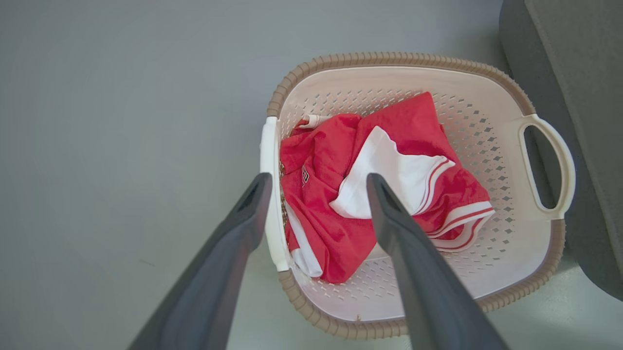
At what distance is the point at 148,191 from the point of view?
30.2cm

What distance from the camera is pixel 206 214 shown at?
0.307m

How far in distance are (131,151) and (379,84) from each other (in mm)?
322

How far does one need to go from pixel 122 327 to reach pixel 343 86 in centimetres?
37.1

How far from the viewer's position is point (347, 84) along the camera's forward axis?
9.48 inches

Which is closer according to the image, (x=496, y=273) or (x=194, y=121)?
(x=496, y=273)

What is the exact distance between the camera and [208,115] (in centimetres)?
33.4

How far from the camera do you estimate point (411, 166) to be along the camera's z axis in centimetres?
24.4

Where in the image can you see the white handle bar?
[276, 223]

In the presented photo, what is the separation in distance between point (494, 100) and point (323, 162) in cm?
19.3

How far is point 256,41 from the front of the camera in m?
0.361

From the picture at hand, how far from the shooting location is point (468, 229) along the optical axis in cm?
25.0

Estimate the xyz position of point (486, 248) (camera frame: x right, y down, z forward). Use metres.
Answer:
(0.185, 0.085, 0.244)

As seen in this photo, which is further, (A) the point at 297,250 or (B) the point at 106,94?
(B) the point at 106,94

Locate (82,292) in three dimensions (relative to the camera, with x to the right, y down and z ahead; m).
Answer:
(-0.269, 0.149, 0.266)

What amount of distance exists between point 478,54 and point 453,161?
0.252 m

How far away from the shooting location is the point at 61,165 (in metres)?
0.294

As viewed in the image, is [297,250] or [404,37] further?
[404,37]
